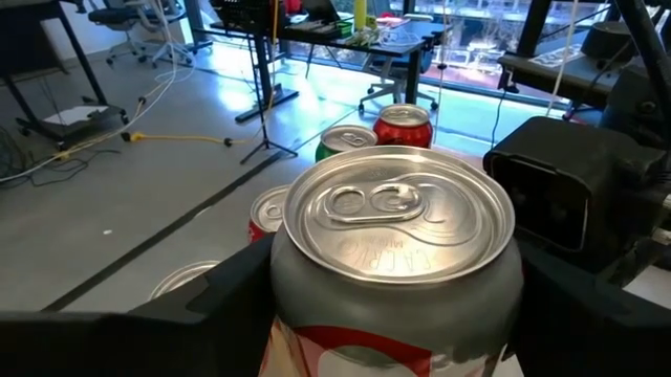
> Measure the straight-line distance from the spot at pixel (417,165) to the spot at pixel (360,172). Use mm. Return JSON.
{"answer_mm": 15}
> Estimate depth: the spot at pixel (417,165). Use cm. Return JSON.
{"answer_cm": 9.0}
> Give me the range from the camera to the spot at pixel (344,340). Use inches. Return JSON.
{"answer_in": 2.7}
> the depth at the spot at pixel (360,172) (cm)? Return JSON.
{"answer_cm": 9.0}
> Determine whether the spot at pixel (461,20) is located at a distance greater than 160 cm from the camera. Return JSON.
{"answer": true}
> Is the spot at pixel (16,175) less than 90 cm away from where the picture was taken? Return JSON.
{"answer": false}
